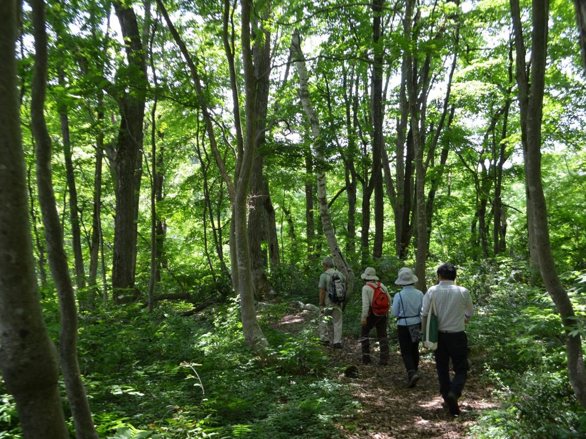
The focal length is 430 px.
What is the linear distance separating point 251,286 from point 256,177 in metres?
6.15

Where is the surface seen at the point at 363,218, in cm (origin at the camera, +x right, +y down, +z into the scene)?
(288, -5, 1757)

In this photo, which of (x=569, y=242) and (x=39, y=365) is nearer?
(x=39, y=365)

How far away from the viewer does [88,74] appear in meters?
5.06

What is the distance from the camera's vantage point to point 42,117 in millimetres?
2888

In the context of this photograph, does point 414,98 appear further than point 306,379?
Yes

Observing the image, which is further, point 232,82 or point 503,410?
point 232,82

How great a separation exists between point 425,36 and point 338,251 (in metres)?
5.57

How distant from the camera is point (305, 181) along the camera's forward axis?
50.6 feet

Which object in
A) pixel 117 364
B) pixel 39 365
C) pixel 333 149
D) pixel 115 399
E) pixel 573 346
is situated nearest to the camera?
pixel 39 365

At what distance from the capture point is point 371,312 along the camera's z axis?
770 centimetres

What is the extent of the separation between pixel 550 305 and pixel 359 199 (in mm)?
25549

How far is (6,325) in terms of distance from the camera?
205cm

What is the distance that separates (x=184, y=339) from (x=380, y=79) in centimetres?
1081

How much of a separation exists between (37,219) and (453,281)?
1871 cm

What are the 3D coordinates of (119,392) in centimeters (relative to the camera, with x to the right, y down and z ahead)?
(-173, 173, 432)

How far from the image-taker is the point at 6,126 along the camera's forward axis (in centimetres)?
210

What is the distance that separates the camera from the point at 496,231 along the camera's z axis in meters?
18.8

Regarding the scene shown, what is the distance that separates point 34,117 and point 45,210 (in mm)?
626

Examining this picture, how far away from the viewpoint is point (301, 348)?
6915 millimetres

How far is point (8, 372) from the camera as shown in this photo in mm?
2040

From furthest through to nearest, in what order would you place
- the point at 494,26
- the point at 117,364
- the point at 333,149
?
the point at 494,26, the point at 333,149, the point at 117,364

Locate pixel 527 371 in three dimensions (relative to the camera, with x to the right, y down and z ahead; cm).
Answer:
(279, 181, 517)
